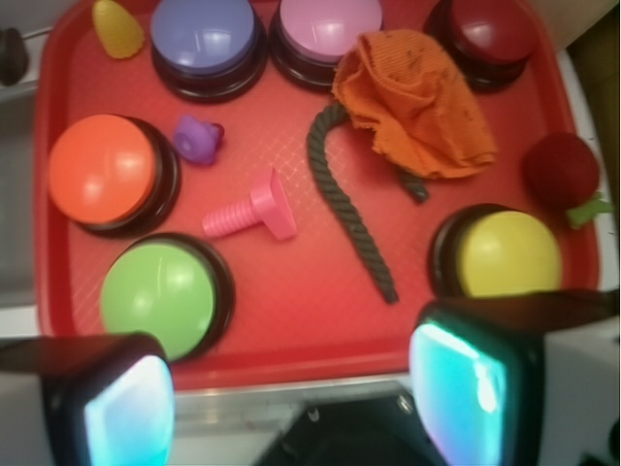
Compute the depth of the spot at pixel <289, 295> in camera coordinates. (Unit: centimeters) 22
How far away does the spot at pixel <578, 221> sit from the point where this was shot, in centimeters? 21
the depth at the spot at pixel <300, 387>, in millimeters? 213
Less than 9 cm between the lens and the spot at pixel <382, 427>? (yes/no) No
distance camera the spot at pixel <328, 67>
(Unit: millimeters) 216
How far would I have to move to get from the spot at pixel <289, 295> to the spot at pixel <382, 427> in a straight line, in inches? 4
